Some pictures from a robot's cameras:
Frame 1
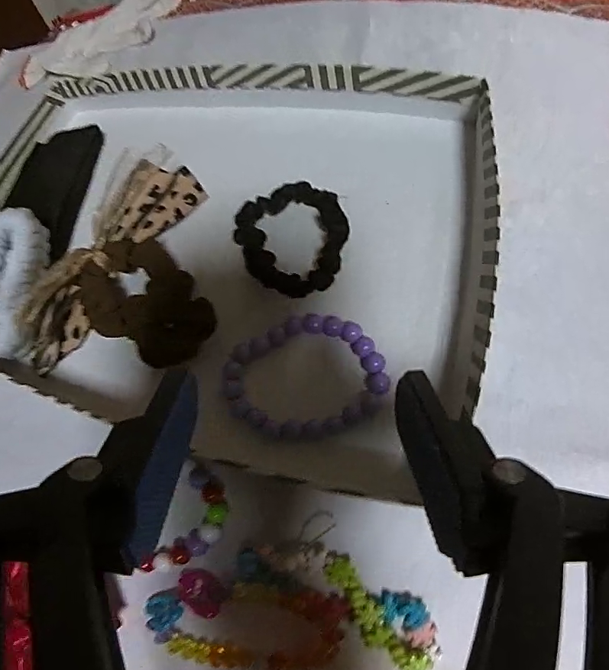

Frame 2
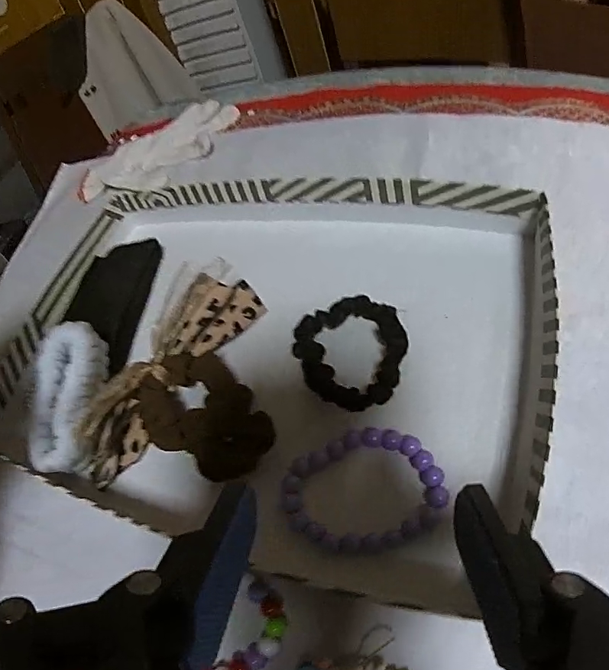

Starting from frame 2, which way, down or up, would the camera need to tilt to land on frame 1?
Down
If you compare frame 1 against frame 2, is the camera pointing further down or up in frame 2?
Up
